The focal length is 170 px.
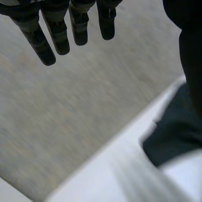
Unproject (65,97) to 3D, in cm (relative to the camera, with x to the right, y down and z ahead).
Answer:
(-12.0, -1.2, 57.2)

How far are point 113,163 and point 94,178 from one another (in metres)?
0.080

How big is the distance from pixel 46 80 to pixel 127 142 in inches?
13.27

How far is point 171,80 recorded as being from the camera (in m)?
0.646

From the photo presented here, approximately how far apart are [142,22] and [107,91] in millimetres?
278

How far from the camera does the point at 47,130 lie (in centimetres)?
57.6

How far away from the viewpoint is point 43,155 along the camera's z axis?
1.923ft

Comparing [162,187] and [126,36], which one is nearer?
[162,187]

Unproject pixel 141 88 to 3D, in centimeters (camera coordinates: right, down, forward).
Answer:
(15.4, -4.6, 62.5)

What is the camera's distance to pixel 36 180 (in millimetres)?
595

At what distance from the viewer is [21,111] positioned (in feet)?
1.804

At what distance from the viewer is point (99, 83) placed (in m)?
0.588

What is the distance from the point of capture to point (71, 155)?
1.993ft

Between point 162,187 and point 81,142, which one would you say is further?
point 81,142

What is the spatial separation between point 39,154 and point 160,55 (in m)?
0.568

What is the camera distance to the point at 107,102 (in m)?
0.606
